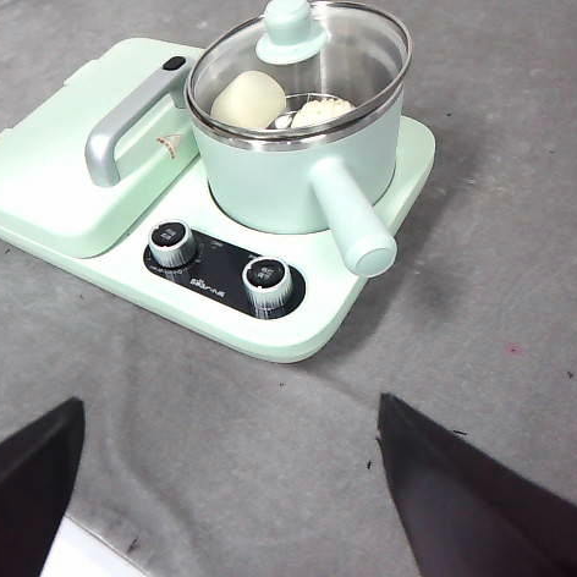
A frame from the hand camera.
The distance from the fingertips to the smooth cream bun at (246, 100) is 341 mm.
